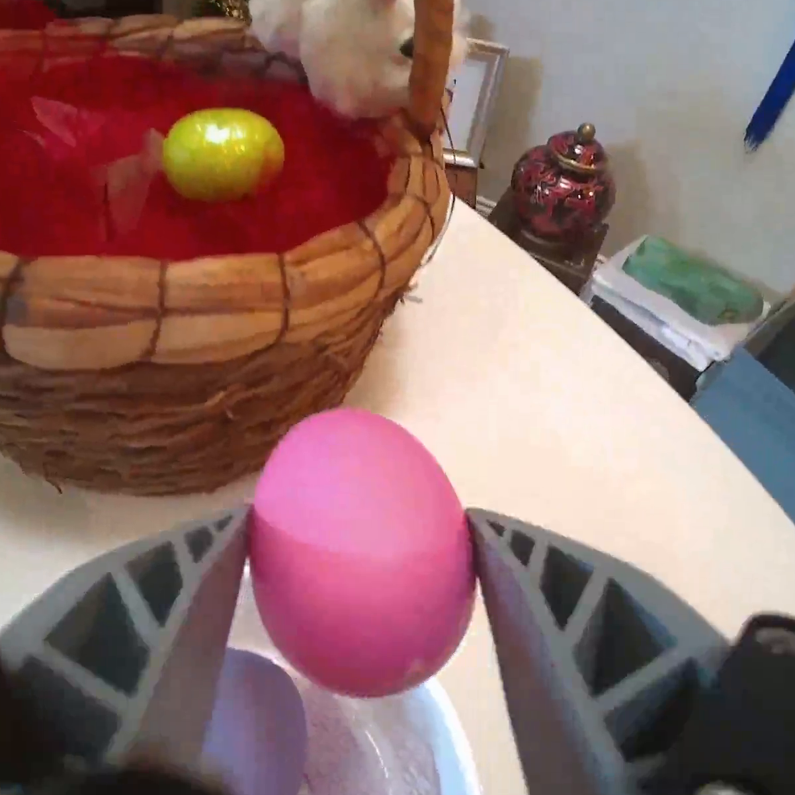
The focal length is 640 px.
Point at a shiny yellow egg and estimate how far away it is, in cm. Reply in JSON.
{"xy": [221, 151], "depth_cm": 22.5}
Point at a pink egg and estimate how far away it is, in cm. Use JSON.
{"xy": [362, 538], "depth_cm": 10.1}
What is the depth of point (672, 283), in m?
1.201
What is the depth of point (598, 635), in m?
0.088
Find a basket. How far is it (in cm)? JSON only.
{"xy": [115, 374], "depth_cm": 18.7}
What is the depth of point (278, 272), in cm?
19.1
